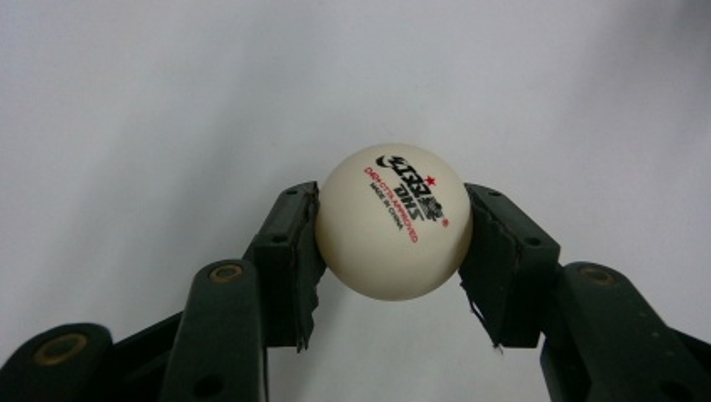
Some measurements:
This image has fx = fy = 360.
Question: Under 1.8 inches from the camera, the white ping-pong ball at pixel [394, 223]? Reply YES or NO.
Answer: NO

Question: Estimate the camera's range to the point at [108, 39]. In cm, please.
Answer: The point at [108, 39] has a depth from the camera of 16.5 centimeters.

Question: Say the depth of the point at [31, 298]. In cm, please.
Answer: The estimated depth of the point at [31, 298] from the camera is 15.3 centimeters.

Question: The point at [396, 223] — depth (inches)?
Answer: The point at [396, 223] lies at roughly 2.7 inches from the camera.

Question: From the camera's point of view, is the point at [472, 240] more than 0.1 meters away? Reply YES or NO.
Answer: NO

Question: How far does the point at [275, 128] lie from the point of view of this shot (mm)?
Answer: The point at [275, 128] has a depth from the camera of 168 millimeters.

